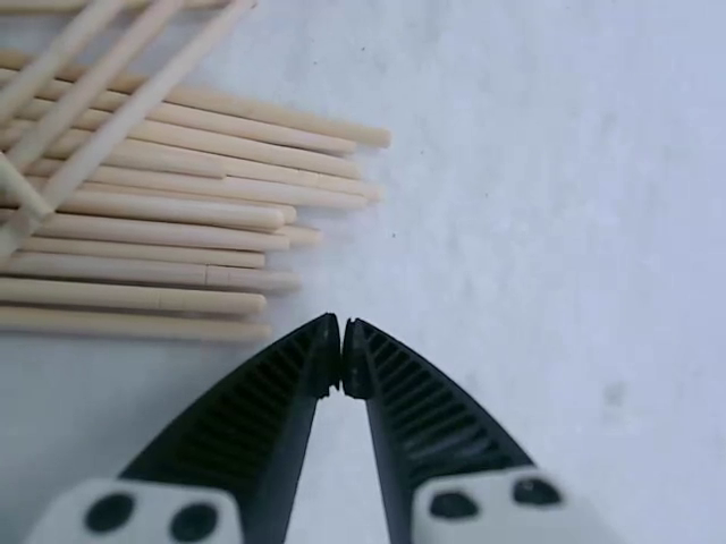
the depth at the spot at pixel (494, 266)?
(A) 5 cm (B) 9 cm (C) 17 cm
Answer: (C) 17 cm
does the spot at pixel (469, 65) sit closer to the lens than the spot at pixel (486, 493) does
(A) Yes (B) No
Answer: (B) No
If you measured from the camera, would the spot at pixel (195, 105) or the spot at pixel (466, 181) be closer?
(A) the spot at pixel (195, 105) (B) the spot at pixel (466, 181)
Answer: (A) the spot at pixel (195, 105)
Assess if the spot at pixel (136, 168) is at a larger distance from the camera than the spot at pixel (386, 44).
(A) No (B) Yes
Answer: (A) No
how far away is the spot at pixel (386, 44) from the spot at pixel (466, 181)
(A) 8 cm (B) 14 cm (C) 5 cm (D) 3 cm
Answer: (C) 5 cm
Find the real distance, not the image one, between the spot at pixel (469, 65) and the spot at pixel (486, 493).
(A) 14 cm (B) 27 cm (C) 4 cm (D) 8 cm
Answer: (A) 14 cm
